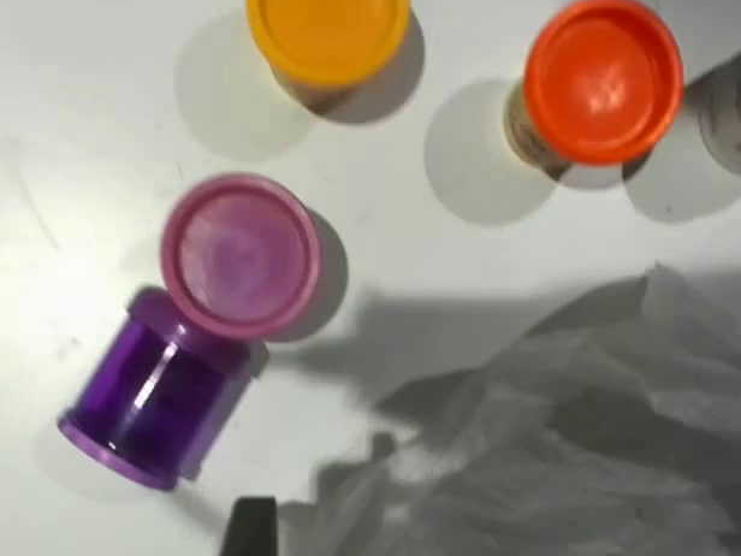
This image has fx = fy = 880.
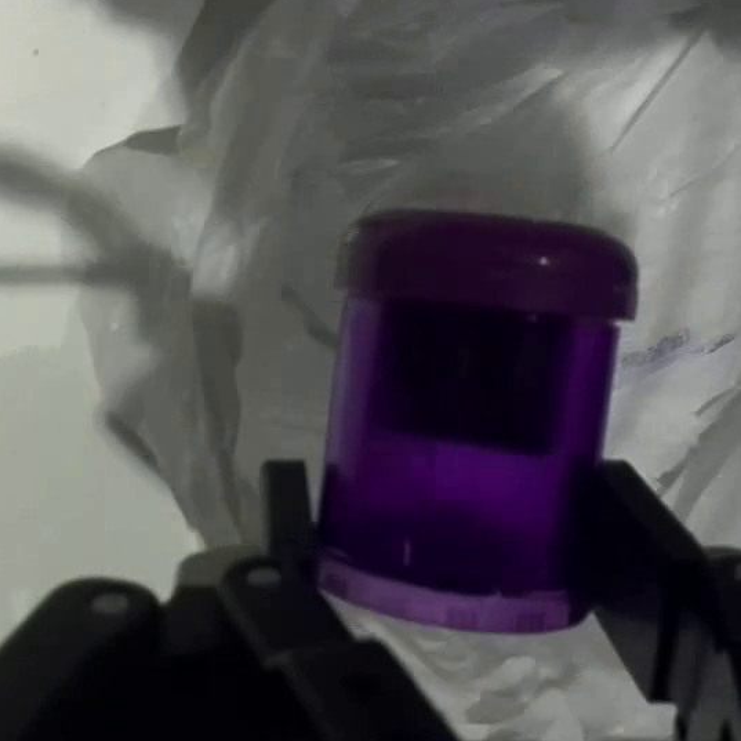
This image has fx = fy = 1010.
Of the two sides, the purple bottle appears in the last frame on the right.
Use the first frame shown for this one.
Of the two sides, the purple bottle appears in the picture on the left.
